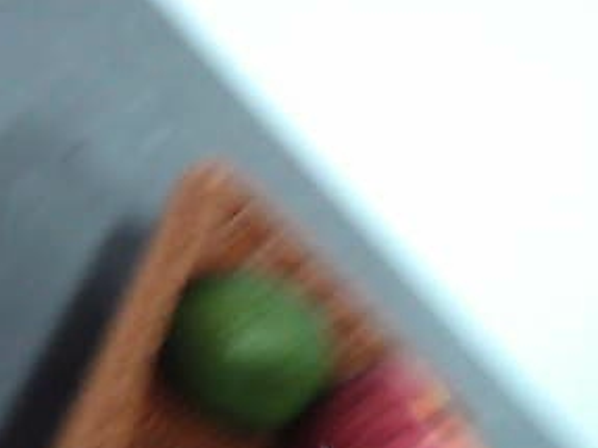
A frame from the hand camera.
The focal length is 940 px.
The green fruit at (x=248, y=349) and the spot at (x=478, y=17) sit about 44.0 cm from each other.
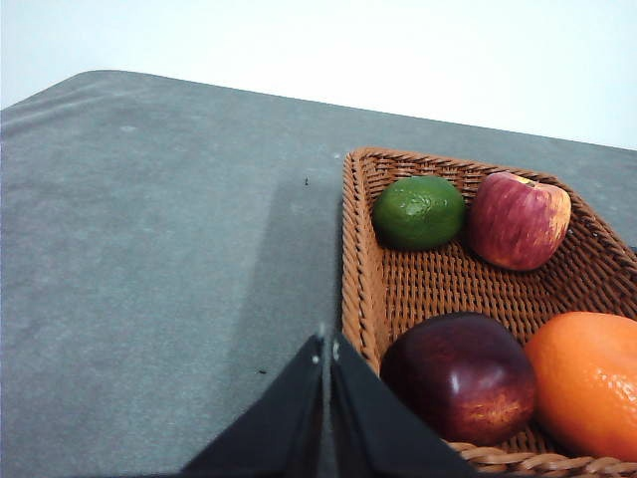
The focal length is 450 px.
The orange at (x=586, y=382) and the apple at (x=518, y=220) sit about 14.4 cm from each other.
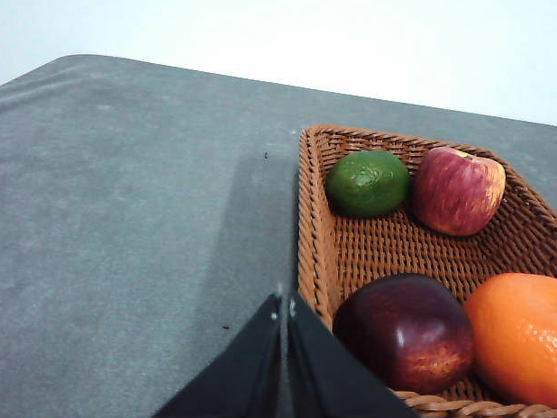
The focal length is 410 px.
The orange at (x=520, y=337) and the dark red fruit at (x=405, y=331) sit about 6.3 cm from each other.
